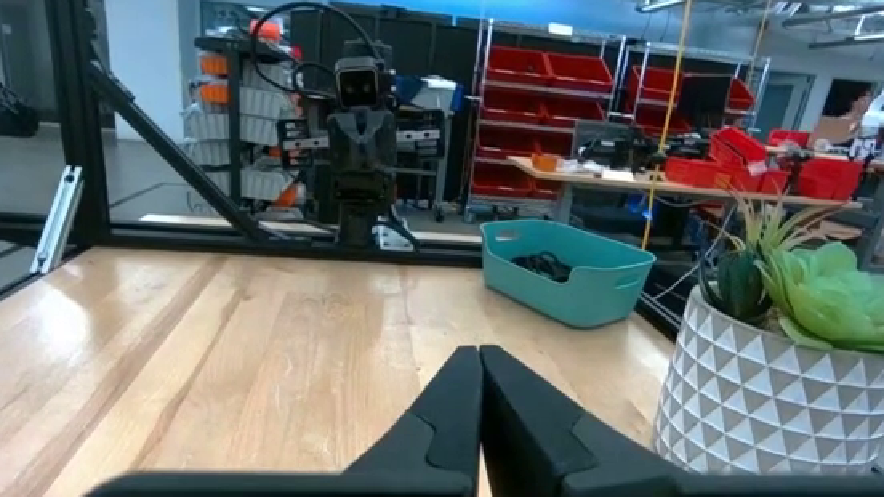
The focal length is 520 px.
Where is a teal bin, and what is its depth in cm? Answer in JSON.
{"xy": [591, 300], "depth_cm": 56.7}
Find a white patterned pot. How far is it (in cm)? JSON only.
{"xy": [772, 404], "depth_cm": 29.7}
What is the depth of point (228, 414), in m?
0.37
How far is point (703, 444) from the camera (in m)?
0.33
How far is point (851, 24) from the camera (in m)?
4.76
